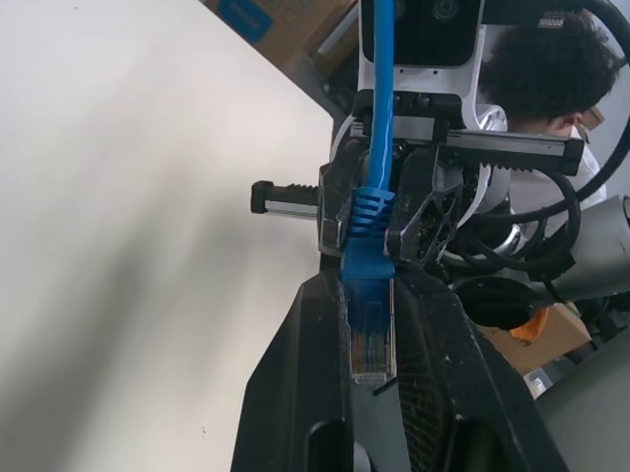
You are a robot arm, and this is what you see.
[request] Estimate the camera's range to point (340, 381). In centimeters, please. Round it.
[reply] 6 cm
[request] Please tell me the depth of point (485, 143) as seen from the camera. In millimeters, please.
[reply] 148 mm
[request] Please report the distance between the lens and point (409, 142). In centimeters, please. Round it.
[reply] 15 cm
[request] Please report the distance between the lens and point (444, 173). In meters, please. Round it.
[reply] 0.14 m
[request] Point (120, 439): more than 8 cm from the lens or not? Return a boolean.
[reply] true
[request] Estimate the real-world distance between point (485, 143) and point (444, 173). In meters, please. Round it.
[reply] 0.02 m
